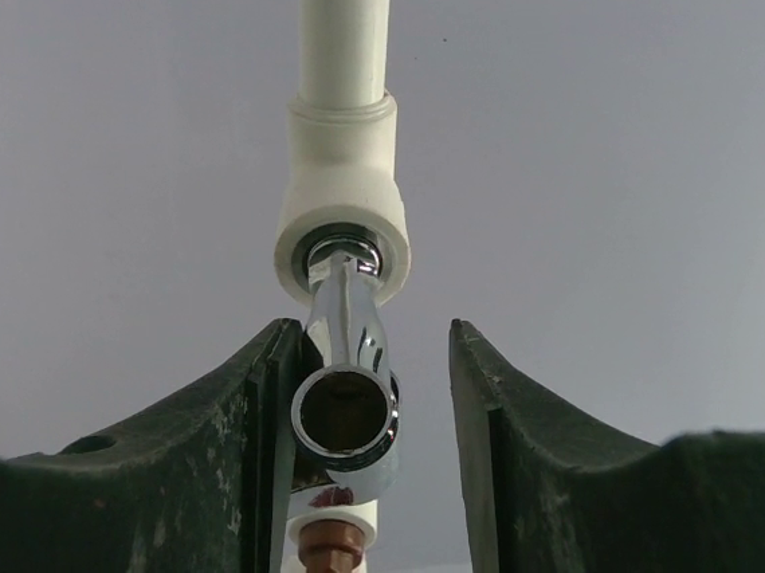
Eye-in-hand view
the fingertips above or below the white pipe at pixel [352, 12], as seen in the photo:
Below.
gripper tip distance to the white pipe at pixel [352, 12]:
81 mm.
